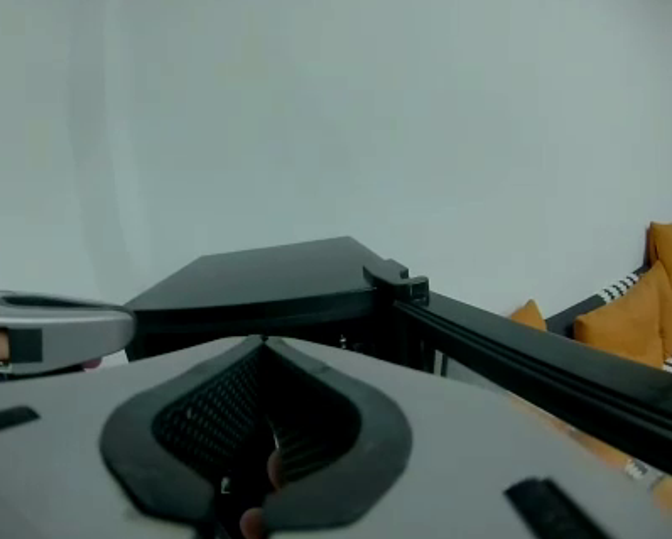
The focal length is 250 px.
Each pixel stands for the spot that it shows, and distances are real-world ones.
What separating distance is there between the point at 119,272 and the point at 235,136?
468 mm

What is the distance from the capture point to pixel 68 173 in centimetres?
40.1

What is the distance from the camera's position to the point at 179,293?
0.323 m

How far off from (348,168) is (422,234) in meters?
0.249

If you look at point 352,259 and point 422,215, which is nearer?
point 352,259

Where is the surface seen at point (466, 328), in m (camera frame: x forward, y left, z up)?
(0.198, -0.101, -0.047)

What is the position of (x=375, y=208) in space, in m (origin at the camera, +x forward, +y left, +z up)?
(0.614, -0.098, 0.143)

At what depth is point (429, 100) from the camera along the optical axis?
55.8 cm

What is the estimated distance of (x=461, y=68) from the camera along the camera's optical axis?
0.544 m

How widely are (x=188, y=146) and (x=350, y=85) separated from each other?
43.0 cm

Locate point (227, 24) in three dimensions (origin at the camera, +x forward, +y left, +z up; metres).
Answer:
(0.418, 0.242, 0.615)

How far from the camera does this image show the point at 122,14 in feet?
1.082

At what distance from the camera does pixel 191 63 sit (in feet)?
1.425

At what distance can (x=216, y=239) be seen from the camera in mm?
578

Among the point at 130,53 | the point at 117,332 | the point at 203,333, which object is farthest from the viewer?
the point at 130,53

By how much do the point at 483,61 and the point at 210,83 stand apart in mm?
747

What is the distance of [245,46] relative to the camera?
448 millimetres

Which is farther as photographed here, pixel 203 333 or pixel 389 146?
pixel 389 146

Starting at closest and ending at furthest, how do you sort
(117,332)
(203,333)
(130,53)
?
(117,332) → (203,333) → (130,53)

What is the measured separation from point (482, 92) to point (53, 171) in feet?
3.788

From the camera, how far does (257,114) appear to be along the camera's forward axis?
1.659 feet

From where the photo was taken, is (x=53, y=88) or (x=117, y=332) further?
(x=53, y=88)

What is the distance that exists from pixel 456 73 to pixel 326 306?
685 millimetres
